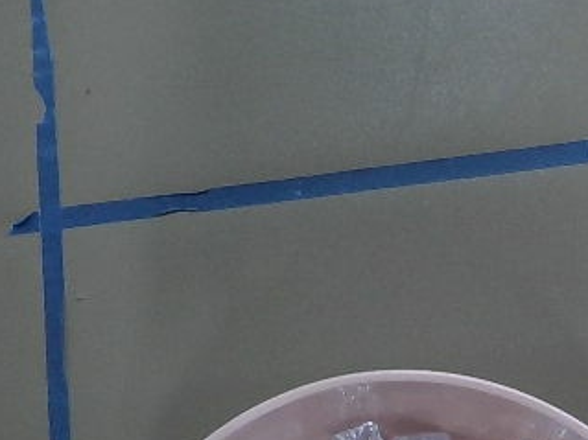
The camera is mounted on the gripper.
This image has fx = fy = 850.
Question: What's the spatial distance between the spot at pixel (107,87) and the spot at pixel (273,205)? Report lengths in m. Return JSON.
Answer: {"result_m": 0.097}

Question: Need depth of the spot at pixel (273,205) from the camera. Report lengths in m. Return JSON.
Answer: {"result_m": 0.383}

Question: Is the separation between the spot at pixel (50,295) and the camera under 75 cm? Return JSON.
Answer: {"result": true}

